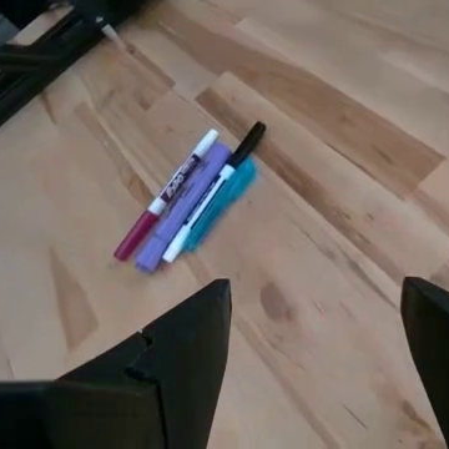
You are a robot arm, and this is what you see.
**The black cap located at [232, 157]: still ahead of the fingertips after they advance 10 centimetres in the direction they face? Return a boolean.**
True

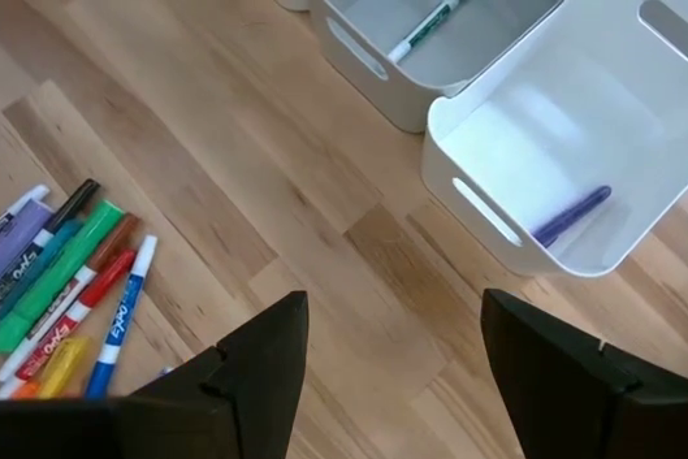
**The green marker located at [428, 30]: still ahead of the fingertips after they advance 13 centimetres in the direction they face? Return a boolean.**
True

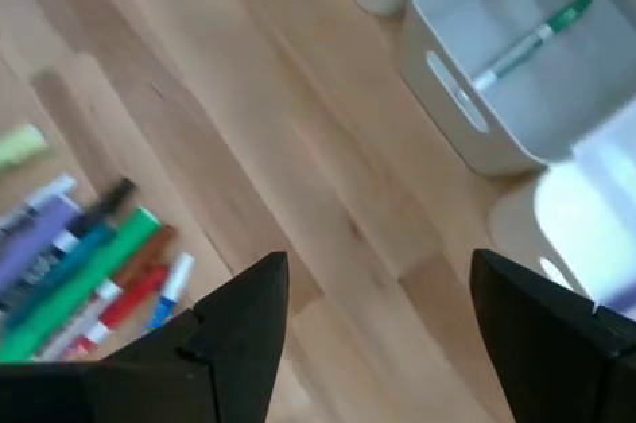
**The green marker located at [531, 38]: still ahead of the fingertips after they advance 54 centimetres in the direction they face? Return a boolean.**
False

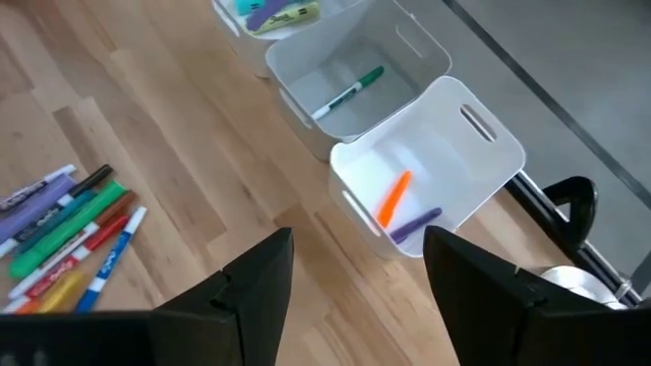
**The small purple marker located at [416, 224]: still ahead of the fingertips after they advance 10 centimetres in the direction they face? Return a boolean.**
True

